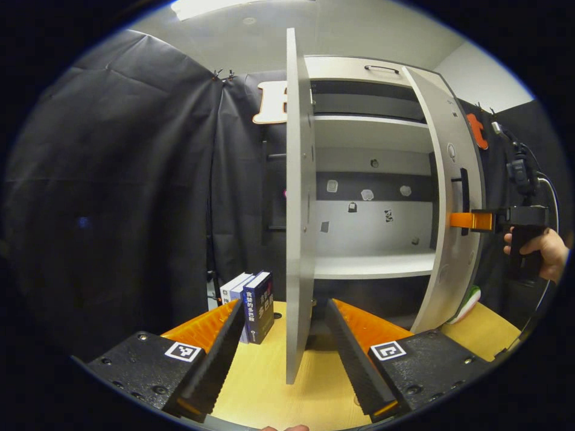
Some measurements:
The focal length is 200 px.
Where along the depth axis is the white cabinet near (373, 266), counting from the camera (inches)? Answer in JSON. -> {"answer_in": 18.6}
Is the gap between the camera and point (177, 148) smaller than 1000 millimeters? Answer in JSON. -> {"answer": true}
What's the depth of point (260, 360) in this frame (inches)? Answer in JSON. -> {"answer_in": 16.6}
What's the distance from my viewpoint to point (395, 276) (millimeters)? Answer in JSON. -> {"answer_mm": 400}
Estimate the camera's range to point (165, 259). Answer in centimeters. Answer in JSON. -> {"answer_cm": 57.3}
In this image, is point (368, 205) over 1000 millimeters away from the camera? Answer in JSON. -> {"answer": false}
